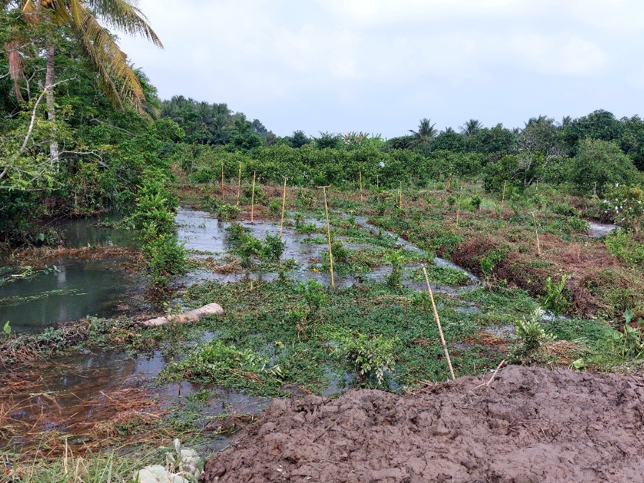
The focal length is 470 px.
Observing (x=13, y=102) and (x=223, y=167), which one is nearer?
(x=13, y=102)

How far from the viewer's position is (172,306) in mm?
7574

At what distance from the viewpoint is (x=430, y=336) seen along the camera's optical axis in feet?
20.9

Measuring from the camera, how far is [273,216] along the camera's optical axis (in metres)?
18.1

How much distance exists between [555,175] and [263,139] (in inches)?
968

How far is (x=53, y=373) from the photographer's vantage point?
548cm

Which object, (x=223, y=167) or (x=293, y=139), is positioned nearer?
(x=223, y=167)

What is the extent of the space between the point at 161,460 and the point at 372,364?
88.2 inches

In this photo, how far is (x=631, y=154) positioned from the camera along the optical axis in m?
27.1

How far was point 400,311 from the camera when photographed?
733 cm

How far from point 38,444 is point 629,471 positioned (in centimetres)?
462

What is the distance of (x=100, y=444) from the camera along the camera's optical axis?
4.07 m

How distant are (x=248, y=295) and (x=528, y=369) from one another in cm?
495

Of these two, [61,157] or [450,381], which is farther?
[61,157]

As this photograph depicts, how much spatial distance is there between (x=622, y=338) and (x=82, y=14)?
13.9 meters

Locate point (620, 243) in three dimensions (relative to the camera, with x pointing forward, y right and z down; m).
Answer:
(10.56, 6.88, 0.03)

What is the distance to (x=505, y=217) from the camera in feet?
53.1

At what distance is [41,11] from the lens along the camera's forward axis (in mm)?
12111

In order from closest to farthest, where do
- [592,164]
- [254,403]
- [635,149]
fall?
[254,403] < [592,164] < [635,149]

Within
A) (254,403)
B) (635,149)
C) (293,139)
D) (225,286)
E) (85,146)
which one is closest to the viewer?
(254,403)

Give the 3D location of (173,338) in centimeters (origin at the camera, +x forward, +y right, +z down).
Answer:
(642, -198, 130)

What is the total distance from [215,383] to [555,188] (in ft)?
71.2

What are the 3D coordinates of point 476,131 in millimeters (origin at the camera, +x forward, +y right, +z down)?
(40356, 13233, -9382)
